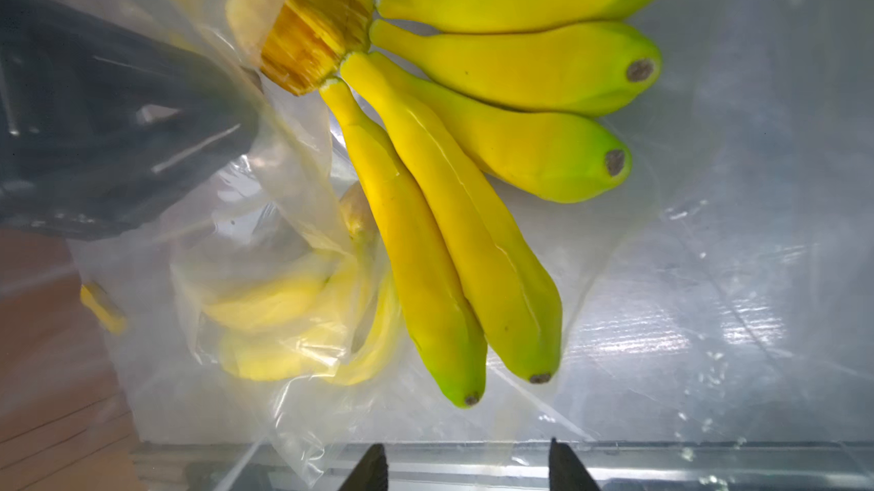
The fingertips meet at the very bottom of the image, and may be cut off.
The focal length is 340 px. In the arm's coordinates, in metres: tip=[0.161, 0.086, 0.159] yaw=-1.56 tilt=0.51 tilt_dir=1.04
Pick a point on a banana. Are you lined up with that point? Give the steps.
Banana: pixel (580, 68)
Going straight down, the gripper lands at: (571, 306)
Error right in the image ≈ 0.010 m
Error up in the image ≈ 0.113 m
Image right, in the arm's axes = (cos(yaw), sin(yaw)) = (cos(-1.56), sin(-1.56)) = (0.011, -1.000)
Image up, in the arm's axes = (-sin(yaw), cos(yaw)) = (1.000, 0.011)
Move = error right · image right + error up · image up = 0.010 · (0.011, -1.000) + 0.113 · (1.000, 0.011) = (0.113, -0.009) m
New position = tip + move = (0.161, 0.086) + (0.113, -0.009) = (0.274, 0.077) m
Distance to move = √(0.113² + (-0.009)²) = 0.113 m
Lined up (within 0.02 m)? 0.113 ≥ 0.02, so no
